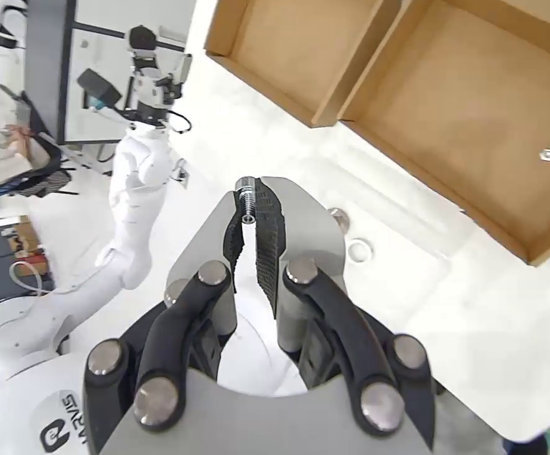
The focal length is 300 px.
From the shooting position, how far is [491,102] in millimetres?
369

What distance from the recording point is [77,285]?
60.7cm

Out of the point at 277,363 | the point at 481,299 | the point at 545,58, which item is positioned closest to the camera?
the point at 545,58

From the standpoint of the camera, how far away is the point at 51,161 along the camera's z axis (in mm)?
1948

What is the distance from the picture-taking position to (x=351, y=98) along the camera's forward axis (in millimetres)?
418

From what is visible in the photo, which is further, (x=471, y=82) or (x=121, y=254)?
(x=121, y=254)

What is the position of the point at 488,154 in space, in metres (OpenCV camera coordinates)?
(0.287, -0.097, 0.387)

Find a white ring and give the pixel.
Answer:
(358,250)

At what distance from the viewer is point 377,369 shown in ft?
0.22

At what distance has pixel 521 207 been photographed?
1.243ft

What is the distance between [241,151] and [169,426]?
2.159 ft

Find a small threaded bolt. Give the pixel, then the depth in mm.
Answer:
[246, 189], 126 mm

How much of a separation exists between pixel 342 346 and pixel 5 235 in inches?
182.25

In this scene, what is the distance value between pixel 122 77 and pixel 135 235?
0.55 meters

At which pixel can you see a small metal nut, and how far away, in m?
(547, 153), 0.344 m

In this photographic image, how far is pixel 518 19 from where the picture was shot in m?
0.30

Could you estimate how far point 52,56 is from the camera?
736mm

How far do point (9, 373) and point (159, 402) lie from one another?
571 millimetres

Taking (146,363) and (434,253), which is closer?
(146,363)

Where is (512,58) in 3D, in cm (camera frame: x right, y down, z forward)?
(30.0, -21.1, 34.2)
